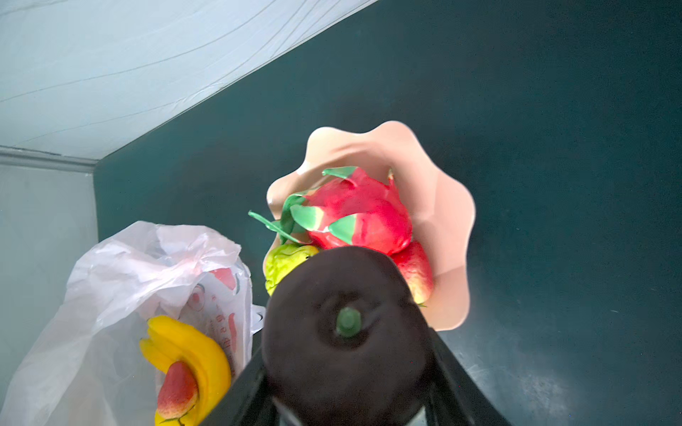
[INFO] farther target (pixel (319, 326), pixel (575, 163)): pixel (575, 163)
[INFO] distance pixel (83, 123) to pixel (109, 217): 22.3 centimetres
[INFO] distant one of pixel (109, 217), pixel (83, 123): pixel (109, 217)
